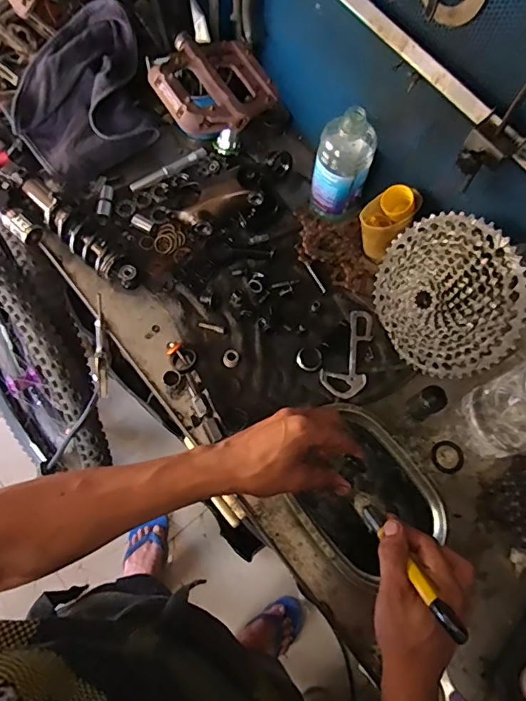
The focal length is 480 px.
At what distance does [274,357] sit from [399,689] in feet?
1.23

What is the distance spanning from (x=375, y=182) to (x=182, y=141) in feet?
1.02

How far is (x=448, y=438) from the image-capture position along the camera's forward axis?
0.63 metres

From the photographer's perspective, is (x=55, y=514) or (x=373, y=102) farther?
(x=373, y=102)

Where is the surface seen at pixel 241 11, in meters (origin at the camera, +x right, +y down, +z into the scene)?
(-0.029, -0.462, 0.657)

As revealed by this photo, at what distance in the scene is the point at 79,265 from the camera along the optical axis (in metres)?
0.69

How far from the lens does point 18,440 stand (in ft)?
4.70

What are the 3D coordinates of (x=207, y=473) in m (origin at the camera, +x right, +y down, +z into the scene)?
(-0.050, 0.110, 0.431)

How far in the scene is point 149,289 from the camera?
67.5 cm

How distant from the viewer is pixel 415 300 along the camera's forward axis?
58.1 cm

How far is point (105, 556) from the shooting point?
50.41 inches

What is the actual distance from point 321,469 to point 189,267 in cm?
35.6

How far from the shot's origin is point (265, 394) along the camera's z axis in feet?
2.04

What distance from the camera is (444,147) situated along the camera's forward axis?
573 millimetres

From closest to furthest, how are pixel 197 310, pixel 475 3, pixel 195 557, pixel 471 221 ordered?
pixel 475 3
pixel 471 221
pixel 197 310
pixel 195 557

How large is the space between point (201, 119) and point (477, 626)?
2.015ft

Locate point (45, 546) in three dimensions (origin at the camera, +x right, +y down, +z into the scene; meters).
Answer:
(-0.173, 0.157, 0.385)

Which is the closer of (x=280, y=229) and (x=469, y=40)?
(x=469, y=40)

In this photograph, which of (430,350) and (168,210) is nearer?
(430,350)

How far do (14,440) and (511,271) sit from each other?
141.4 centimetres

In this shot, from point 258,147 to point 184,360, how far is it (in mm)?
375

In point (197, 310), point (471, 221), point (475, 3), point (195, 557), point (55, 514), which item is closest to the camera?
point (55, 514)

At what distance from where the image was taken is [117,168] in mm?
741
